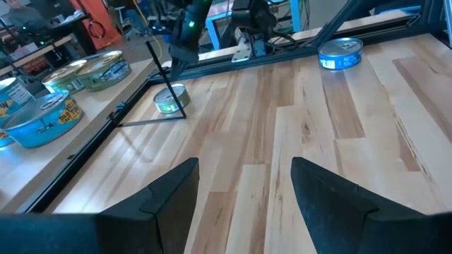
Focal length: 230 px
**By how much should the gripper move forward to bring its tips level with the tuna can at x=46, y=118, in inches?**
6.4 inches

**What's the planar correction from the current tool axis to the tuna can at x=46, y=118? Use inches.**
left by 9.0 inches / down by 1.0 inches

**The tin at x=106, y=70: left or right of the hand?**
left

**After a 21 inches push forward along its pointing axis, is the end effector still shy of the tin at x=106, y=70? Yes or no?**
no

